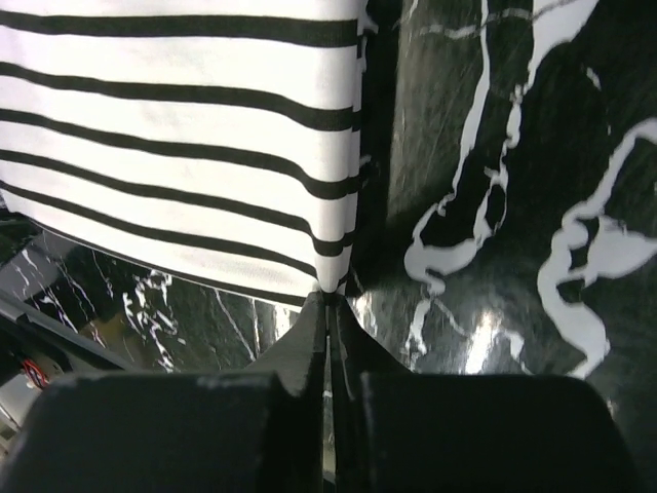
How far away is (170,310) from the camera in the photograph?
23.2 centimetres

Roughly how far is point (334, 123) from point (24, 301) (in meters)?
0.382

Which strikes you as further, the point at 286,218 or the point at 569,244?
the point at 286,218

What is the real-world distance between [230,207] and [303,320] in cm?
5.2

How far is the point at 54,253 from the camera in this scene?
267 millimetres

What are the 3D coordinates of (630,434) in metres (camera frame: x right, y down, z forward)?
(0.096, 0.059, 0.128)

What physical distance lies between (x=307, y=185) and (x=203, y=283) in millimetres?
83

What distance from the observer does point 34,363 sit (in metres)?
0.409

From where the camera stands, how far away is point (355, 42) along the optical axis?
97 millimetres

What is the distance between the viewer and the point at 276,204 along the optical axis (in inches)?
5.16

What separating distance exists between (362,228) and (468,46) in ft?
0.204

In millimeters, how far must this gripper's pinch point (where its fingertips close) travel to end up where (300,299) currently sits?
11

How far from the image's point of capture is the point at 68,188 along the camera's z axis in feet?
0.579

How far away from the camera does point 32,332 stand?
0.386 metres

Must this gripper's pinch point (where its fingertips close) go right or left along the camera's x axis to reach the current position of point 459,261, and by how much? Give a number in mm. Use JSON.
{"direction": "right", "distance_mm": 41}

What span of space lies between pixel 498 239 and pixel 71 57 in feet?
0.498

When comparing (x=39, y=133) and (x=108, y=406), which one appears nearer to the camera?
(x=108, y=406)

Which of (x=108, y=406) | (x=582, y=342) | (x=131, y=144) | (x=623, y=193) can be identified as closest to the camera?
(x=108, y=406)

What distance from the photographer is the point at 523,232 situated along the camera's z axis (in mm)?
110

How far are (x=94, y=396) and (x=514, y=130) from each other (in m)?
0.100

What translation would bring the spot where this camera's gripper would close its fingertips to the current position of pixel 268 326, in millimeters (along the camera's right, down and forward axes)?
(-29, 17, 44)

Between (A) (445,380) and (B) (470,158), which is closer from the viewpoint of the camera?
(A) (445,380)

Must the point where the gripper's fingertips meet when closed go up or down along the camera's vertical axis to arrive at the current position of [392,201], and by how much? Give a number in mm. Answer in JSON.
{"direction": "up", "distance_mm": 35}

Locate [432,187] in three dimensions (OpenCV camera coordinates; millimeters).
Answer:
(29, -18, 116)

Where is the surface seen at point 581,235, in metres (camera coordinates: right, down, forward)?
(0.064, -0.004, 0.103)

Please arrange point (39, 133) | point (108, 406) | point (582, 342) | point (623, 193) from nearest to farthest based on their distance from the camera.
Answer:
point (108, 406) → point (623, 193) → point (582, 342) → point (39, 133)

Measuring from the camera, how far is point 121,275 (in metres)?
0.238
